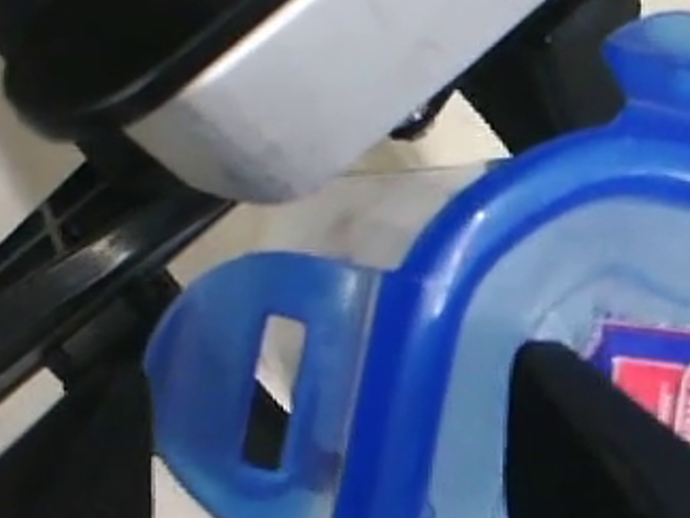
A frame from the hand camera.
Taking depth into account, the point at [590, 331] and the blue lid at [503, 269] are 15 mm apart.
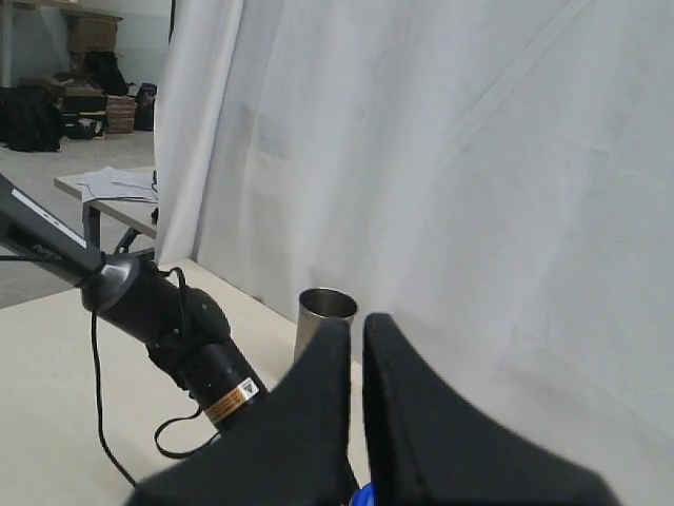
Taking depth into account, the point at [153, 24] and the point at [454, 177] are 5429 mm apart.
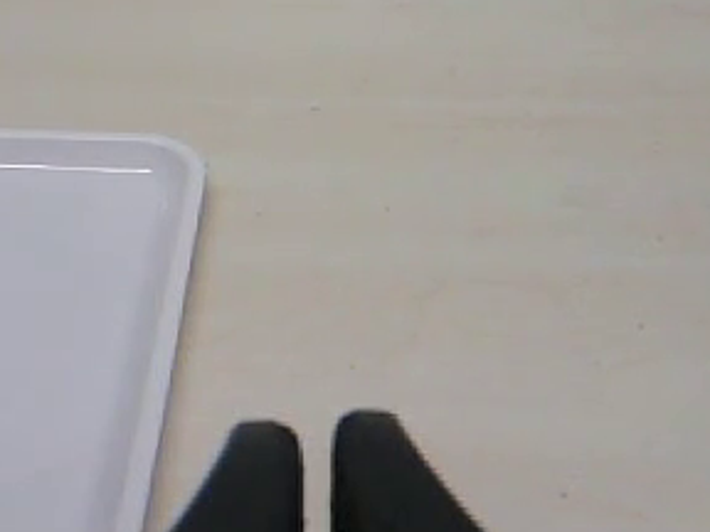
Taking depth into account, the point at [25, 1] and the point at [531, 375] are 356 mm apart.
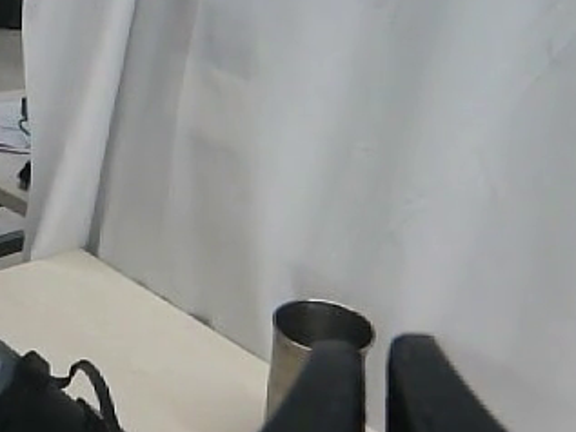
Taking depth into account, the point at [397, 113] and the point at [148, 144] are 334 mm apart.
